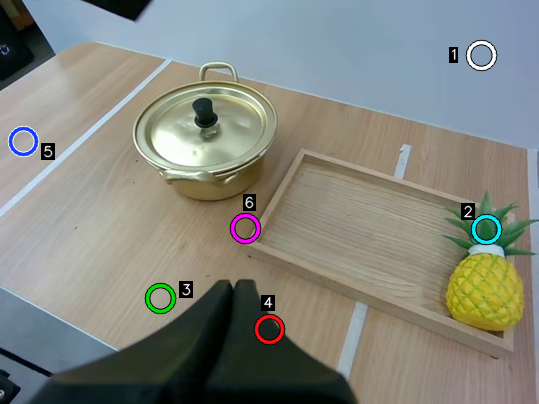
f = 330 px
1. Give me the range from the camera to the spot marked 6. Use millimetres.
About 388 mm
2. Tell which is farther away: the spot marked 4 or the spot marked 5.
The spot marked 5
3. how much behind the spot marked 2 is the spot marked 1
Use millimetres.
About 92 mm
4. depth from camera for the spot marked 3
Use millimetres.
About 338 mm
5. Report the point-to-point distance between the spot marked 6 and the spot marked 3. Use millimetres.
About 120 mm
